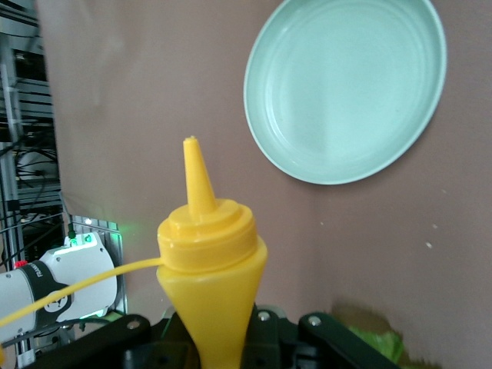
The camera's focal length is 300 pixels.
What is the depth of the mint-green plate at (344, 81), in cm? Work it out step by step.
Physical size ≈ 19.7 cm
Edge pixels: (244, 92), (440, 92)
Apparent size = 440 - 244 = 196 px
Depth = focal length × physical size / apparent size = 300 × 19.7 / 196 = 30.2 cm
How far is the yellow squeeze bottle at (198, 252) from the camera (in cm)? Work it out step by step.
Physical size ≈ 4.0 cm
Edge pixels: (158, 243), (263, 269)
Apparent size = √((263 - 158)² + (269 - 243)²) = 108 px
Depth = focal length × physical size / apparent size = 300 × 4.0 / 108 = 11.1 cm
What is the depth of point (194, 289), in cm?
10.3
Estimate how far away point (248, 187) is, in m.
0.391
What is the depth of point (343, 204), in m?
0.316
